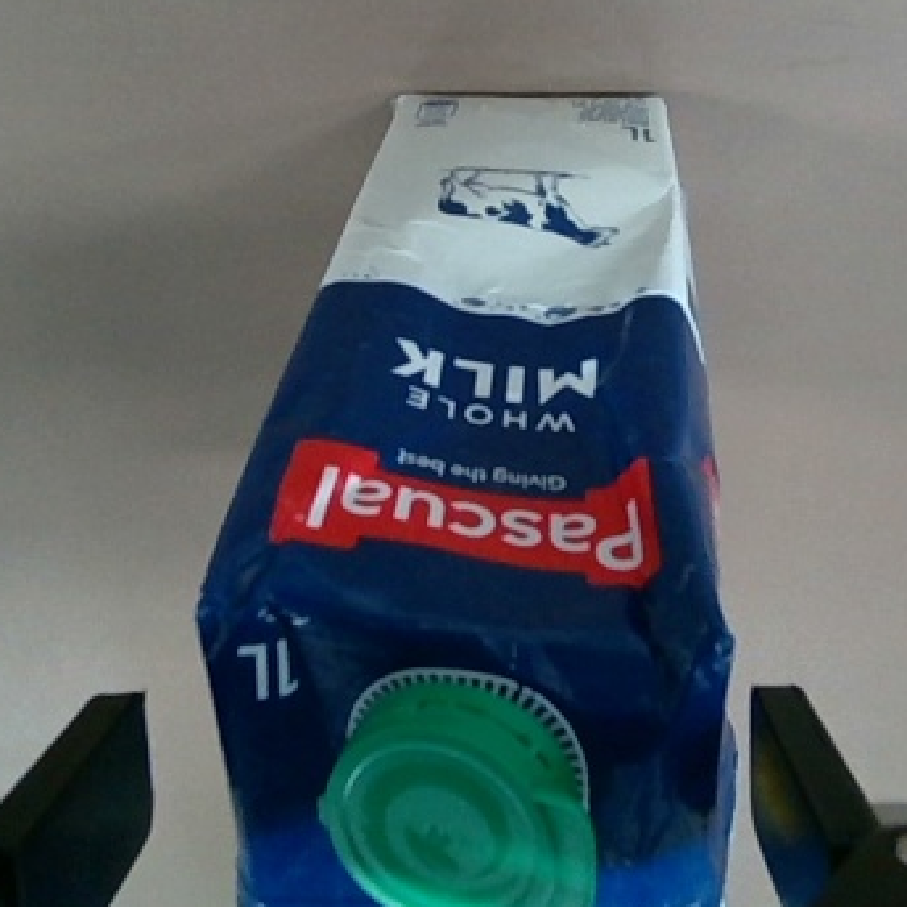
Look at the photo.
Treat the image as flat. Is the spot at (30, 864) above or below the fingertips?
Below

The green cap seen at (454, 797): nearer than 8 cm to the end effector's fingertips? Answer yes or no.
Yes

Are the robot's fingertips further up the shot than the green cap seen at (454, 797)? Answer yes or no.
Yes

